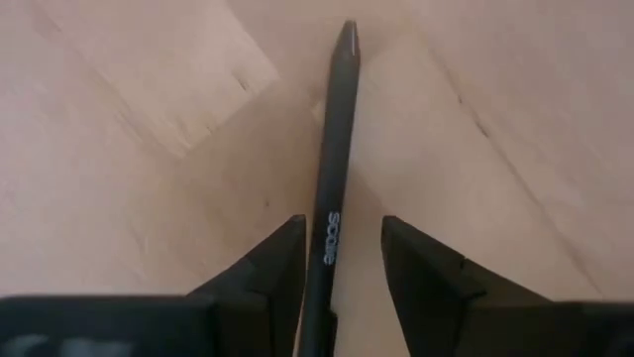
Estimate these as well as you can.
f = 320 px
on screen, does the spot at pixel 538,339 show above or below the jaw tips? Below.
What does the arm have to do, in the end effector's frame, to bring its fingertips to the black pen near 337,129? Left 0.004 metres / up 0.033 metres / forward 0.006 metres.
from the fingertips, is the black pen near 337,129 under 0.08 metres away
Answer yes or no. Yes.
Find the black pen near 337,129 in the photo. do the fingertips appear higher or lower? Lower.
